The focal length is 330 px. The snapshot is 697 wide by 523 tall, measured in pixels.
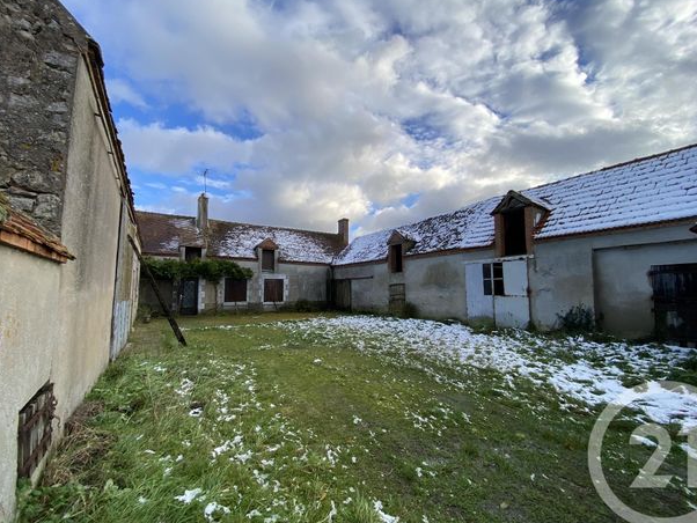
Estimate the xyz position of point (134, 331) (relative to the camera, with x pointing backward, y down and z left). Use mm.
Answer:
(-12036, 2574, 7849)

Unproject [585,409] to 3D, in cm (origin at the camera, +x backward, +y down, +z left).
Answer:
(-526, 234, -374)

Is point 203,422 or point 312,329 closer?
point 203,422

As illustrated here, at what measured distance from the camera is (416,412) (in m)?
4.90

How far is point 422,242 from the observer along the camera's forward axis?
18257mm

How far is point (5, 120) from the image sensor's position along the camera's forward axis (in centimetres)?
306

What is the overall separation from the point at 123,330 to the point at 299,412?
6397mm

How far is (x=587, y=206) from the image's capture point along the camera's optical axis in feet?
38.6

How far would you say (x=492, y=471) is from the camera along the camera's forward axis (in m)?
3.47

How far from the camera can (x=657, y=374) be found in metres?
6.85

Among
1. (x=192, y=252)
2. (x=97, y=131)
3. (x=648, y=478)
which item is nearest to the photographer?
(x=648, y=478)

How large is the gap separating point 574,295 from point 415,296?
766 centimetres

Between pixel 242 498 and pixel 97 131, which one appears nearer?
pixel 242 498

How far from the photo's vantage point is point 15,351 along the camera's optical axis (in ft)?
7.24

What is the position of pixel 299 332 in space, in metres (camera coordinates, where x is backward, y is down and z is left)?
(-12.42, 2.69, 1.86)

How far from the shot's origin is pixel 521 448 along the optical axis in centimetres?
396

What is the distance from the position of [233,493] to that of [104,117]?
4788 mm

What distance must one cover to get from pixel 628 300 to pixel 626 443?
7290 millimetres

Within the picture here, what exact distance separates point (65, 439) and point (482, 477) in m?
4.26

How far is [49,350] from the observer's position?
114 inches

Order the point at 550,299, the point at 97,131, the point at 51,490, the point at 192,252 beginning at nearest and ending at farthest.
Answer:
the point at 51,490 < the point at 97,131 < the point at 550,299 < the point at 192,252

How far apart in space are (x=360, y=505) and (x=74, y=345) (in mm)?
3592

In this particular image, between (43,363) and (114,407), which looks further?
(114,407)
